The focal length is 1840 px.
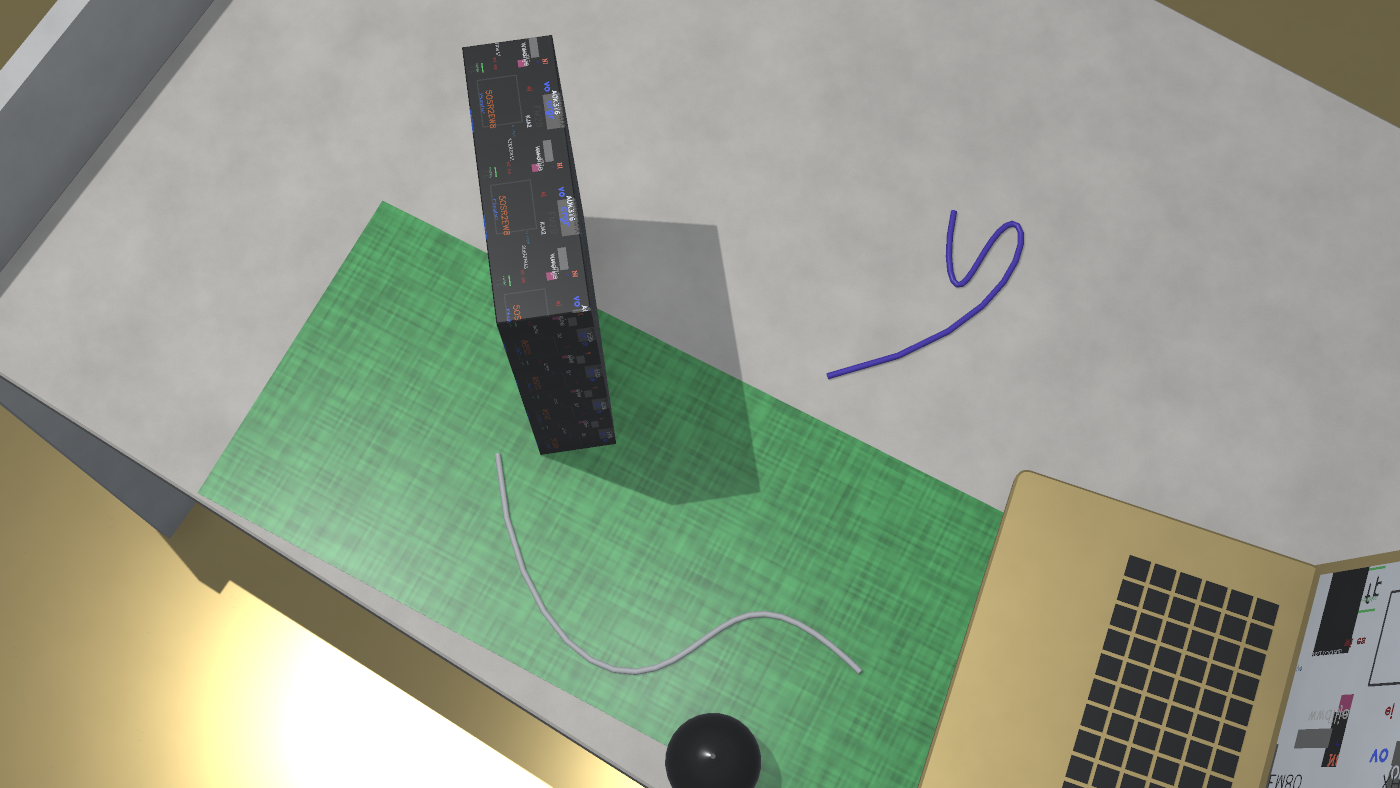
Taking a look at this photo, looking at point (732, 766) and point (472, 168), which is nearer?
point (732, 766)

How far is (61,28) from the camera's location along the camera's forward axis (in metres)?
1.338

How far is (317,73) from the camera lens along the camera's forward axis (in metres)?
1.476

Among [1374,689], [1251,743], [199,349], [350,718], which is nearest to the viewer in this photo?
[1374,689]

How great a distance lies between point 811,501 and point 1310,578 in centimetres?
36.4

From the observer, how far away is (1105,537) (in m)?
1.343

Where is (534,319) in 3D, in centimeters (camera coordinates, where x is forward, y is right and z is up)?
(110.4, -9.9, 4.5)

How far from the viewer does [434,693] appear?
6.413 ft

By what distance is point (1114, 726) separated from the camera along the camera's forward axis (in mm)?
1301

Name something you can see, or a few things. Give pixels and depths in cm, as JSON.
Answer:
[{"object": "ball", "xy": [713, 754], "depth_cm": 124.3}]

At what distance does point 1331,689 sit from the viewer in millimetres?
1254

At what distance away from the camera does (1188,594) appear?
132.9 cm

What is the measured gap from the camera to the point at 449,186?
4.742ft

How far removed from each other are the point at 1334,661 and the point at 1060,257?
36.5cm

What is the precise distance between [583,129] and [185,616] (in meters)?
0.829

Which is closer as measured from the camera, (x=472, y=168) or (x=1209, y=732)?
(x=1209, y=732)

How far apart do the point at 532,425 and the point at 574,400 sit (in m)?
0.054

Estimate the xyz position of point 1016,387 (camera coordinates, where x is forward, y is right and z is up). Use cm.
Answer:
(139.1, 23.9, 0.5)
